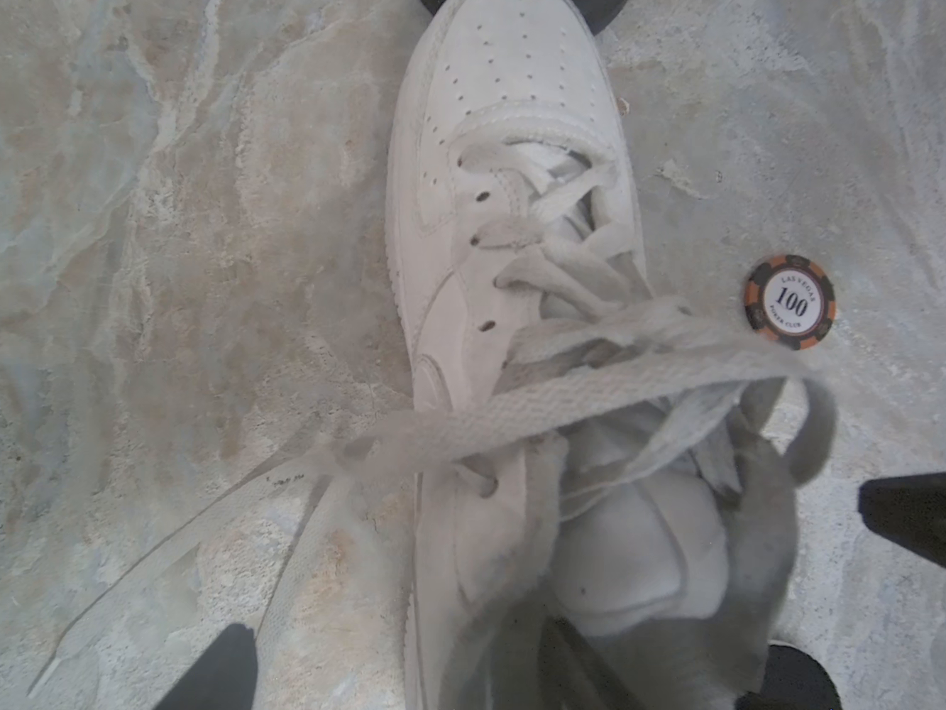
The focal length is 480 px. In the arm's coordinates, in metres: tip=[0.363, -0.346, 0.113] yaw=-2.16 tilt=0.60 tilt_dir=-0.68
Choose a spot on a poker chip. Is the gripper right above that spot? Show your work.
Poker chip: pixel (788, 290)
Spot straight below the gripper: (388, 537)
Gap right in the picture ~ 0.171 m
Gap up in the picture ~ 0.094 m
Picture right, in the arm's axes = (cos(yaw), sin(yaw)) = (cos(-2.16), sin(-2.16)) = (-0.556, -0.831)
Picture up, in the arm's axes = (-sin(yaw), cos(yaw)) = (0.831, -0.556)
Move = gap right * picture right + gap up * picture up = 0.171 * (-0.556, -0.831) + 0.094 * (0.831, -0.556) = (-0.017, -0.194) m
Goal = tip + move = (0.363, -0.346) + (-0.017, -0.194) = (0.346, -0.540) m
Distance to move = sqrt((-0.017)**2 + (-0.194)**2) = 0.195 m
Lined up (within 0.02 m)? 0.195 >= 0.02, so no
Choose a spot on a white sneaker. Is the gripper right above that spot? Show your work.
White sneaker: pixel (490, 297)
Spot straight below the gripper: (388, 537)
Gap right in the picture ~ 0.024 m
Gap up in the picture ~ 0.070 m
Picture right, in the arm's axes = (cos(yaw), sin(yaw)) = (cos(-2.16), sin(-2.16)) = (-0.556, -0.831)
Picture up, in the arm's axes = (-sin(yaw), cos(yaw)) = (0.831, -0.556)
Move = gap right * picture right + gap up * picture up = 0.024 * (-0.556, -0.831) + 0.070 * (0.831, -0.556) = (0.045, -0.059) m
Goal = tip + move = (0.363, -0.346) + (0.045, -0.059) = (0.408, -0.405) m
Distance to move = sqrt(0.045**2 + (-0.059)**2) = 0.074 m
Lined up (within 0.02 m)? 0.074 >= 0.02, so no
